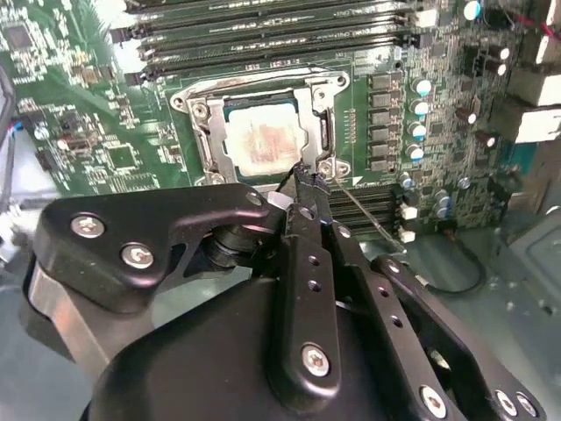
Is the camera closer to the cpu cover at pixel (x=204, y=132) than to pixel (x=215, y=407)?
Nope
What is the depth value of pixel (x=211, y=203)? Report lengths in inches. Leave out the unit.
3.9
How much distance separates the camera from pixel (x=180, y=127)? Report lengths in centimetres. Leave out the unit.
21.0
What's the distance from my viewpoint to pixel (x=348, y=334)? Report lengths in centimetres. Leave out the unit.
8.2
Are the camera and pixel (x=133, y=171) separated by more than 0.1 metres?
Yep
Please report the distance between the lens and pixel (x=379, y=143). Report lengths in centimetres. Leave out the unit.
21.5
